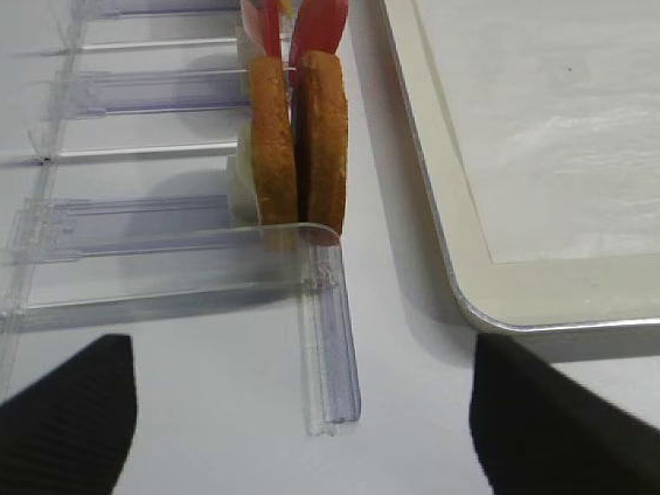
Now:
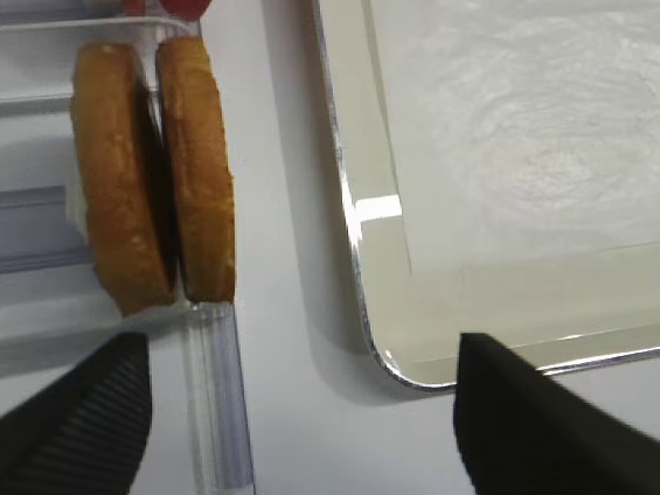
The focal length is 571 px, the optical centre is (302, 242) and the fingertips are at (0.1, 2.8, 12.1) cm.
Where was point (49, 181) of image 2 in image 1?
[210, 192]
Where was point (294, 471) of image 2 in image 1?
[395, 414]
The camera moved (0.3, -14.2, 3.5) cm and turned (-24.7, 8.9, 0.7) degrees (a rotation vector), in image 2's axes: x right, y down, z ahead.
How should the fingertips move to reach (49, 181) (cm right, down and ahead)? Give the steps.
Match in image 1: (210, 192)
Lens distortion: small
With the camera's turn undone = (210, 192) rotated by (24.7, -8.9, -0.7) degrees = (90, -91)
Shift in y = -91 − 181 = -272 px
Pixels from centre = -91 − 242 = -333 px
Depth = (focal length × move down − pixels from centre × move ahead) ÷ shift = (571 × (-14.2) − (-333) × 3.5) ÷ (-272) = (-8108.2 − (-1165.5)) ÷ (-272) = -6942.7 ÷ (-272) = 25.5 cm
Right of the camera = (x − centre x) × depth ÷ focal length = (49 − 302) × 25.5 ÷ 571 = -11.3 cm
Down from the camera = (y − centre y) × depth ÷ focal length = (181 − 242) × 25.5 ÷ 571 = -2.7 cm
Offset = (right, down, depth) − fingertips = (-11.3, -2.7, 25.5) − (0.1, 2.8, 12.1) = (-11.4, -5.5, 13.4) cm
Between the fingers? no
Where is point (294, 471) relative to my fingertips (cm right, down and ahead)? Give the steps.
Match in image 1: (395, 414)
Lens distortion: small
With the camera's turn undone = (395, 414) rotated by (24.7, -8.9, -0.7) degrees = (303, 161)
Shift in y = 161 − 471 = -310 px
Pixels from centre = 161 − 242 = -81 px
Depth = (focal length × move down − pixels from centre × move ahead) ÷ shift = (571 × (-14.2) − (-81) × 3.5) ÷ (-310) = (-8108.2 − (-283.5)) ÷ (-310) = -7824.7 ÷ (-310) = 25.2 cm
Right of the camera = (x − centre x) × depth ÷ focal length = (294 − 302) × 25.2 ÷ 571 = -0.4 cm
Down from the camera = (y − centre y) × depth ÷ focal length = (471 − 242) × 25.2 ÷ 571 = 10.1 cm
Offset = (right, down, depth) − fingertips = (-0.4, 10.1, 25.2) − (0.1, 2.8, 12.1) = (-0.5, 7.3, 13.1) cm
Between the fingers? no
